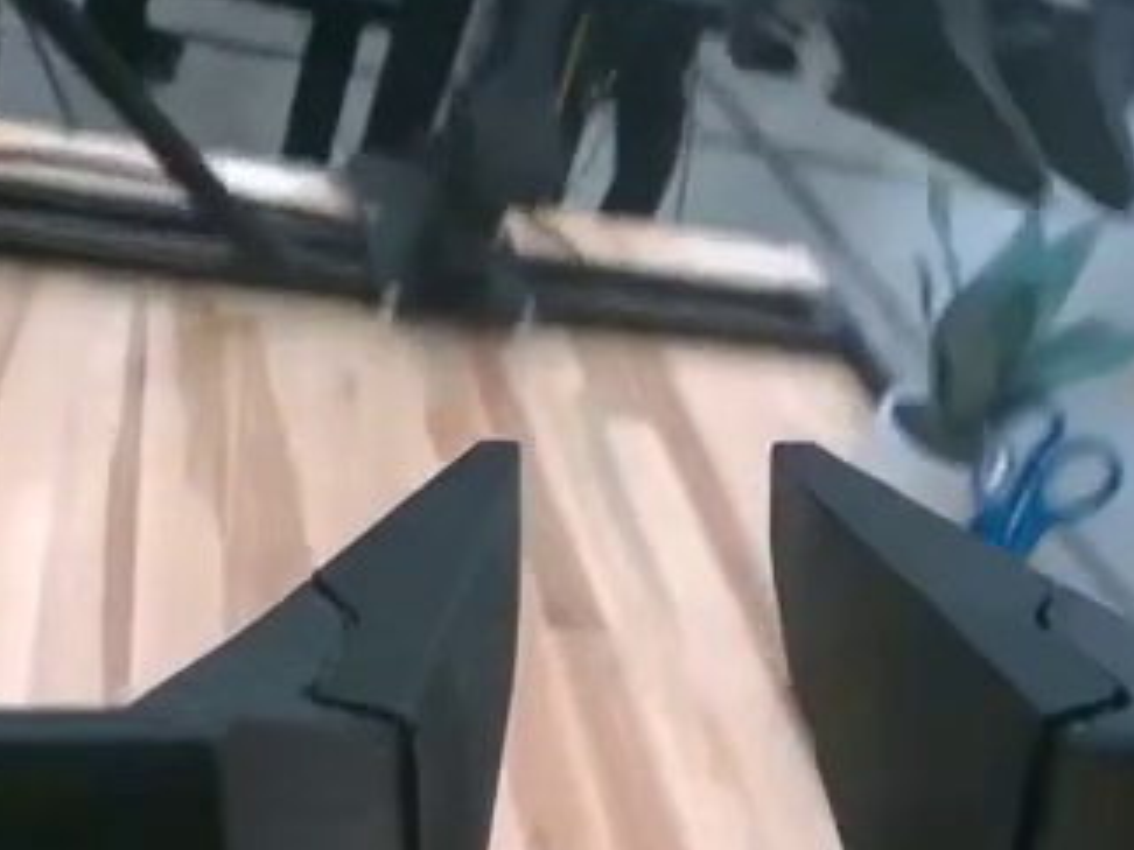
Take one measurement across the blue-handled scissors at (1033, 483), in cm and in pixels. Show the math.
True size ≈ 6.8 cm
Endpoints: (983, 450), (1082, 516)
Apparent size = √((1082 − 983)² + (516 − 450)²) = 119 px
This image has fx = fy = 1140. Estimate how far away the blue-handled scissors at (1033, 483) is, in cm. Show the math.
Distance from the camera = focal length × true size ÷ apparent size = 1140 × 6.8 ÷ 119 = 65.1 cm
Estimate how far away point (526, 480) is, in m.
0.73
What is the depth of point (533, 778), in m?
0.55
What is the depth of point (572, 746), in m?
0.58
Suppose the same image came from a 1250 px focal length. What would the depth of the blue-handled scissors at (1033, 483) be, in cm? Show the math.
Distance from the camera = focal length × true size ÷ apparent size = 1250 × 6.8 ÷ 119 = 71.4 cm
